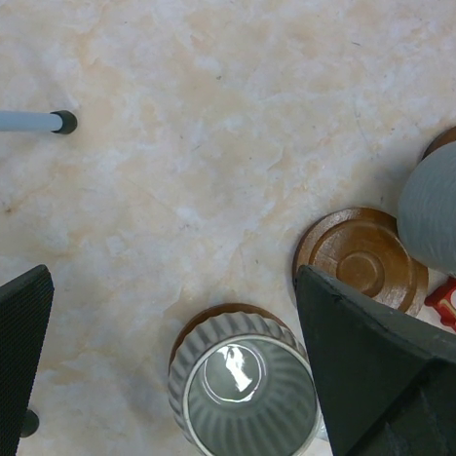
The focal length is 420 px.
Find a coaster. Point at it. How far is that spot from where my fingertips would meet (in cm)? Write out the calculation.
Where the fingertips would meet: at (173, 277), depth ≈ 14.9 cm
Coaster: at (351, 247), depth ≈ 34.7 cm
Ahead = object depth − fingertip depth = 34.7 − 14.9 = 19.8 cm
Right of the fingertips ≈ 14.7 cm
Down from the fingertips ≈ 0.1 cm
Straight-line distance = √(ahead² + right² + down²) = √(19.8² + 14.7² + 0.1²) = 24.7 cm
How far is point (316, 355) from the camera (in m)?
0.129
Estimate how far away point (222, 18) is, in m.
0.378
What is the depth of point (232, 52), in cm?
37.4
